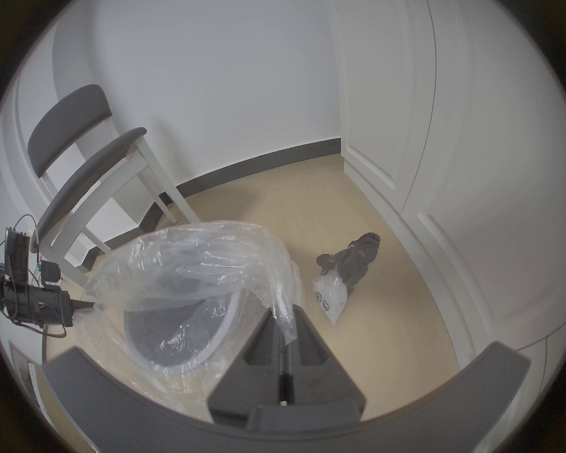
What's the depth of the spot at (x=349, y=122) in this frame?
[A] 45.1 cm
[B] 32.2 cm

A

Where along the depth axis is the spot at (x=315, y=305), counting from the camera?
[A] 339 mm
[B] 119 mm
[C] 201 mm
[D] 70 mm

A

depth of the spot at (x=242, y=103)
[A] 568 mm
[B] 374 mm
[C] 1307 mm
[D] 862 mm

A

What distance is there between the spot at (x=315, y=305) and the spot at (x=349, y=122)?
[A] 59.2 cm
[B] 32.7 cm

A

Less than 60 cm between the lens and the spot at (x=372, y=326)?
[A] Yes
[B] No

A

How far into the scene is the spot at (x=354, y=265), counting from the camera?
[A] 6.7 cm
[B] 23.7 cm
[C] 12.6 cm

B

